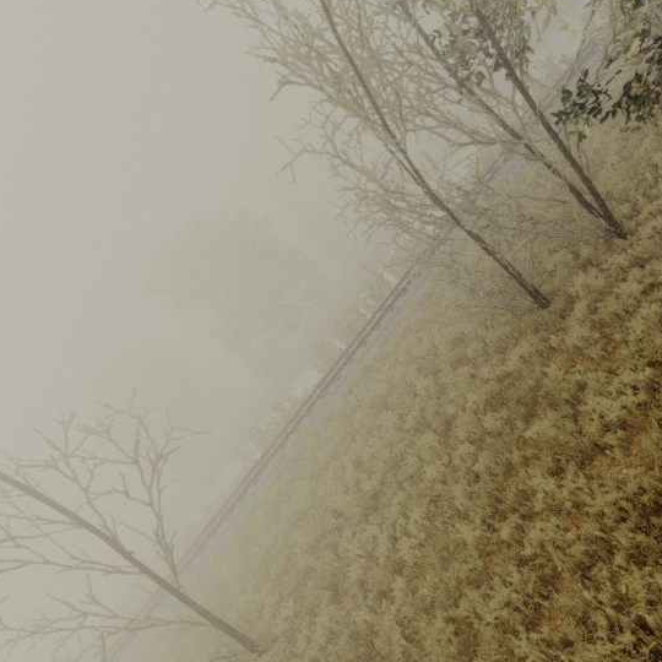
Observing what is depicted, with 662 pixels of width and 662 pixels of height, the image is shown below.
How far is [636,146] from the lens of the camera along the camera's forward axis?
9705 millimetres

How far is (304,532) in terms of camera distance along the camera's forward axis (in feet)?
36.8

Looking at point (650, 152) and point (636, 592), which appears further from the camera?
point (650, 152)

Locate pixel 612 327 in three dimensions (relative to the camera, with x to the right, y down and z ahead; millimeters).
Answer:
(4636, -51, 6394)

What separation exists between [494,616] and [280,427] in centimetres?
1843

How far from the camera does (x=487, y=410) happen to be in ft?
26.7

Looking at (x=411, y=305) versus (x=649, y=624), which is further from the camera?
(x=411, y=305)

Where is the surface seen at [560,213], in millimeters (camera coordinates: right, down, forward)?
(6426, -3273, 10772)

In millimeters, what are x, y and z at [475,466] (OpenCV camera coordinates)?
(2554, 2399, 6993)

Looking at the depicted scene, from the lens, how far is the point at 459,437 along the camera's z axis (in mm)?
7726

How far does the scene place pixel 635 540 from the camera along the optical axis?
4.01 meters

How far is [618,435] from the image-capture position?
5.13 m

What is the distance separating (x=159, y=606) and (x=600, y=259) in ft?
70.4

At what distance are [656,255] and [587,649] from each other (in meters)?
6.27

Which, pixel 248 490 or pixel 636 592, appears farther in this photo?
pixel 248 490

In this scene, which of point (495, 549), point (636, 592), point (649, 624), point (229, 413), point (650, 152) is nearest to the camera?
point (649, 624)

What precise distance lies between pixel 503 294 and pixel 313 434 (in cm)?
991

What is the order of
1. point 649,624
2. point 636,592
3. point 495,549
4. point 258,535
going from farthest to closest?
point 258,535 → point 495,549 → point 636,592 → point 649,624

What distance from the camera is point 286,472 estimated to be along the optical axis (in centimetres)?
1536

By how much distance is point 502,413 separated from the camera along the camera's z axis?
781 centimetres
